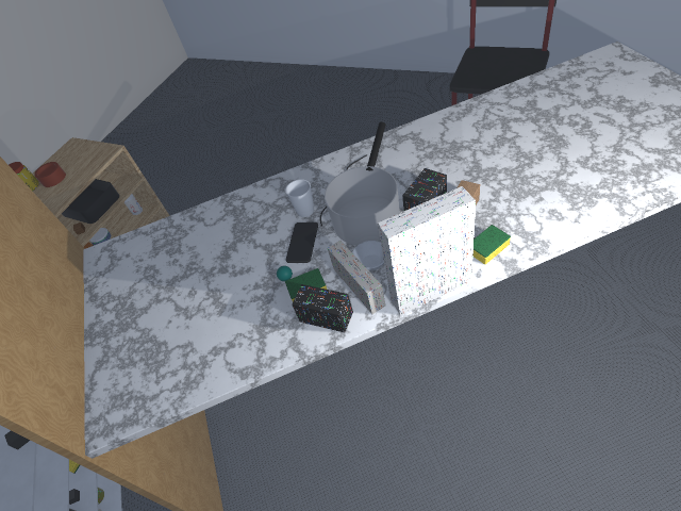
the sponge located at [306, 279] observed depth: 1.2 meters
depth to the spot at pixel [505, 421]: 1.8 meters
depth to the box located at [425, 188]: 1.3 meters
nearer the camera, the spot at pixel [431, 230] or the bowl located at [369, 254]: the spot at pixel [431, 230]
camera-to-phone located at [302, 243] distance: 1.4 meters
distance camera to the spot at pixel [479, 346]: 2.0 meters
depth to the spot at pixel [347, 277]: 1.2 meters
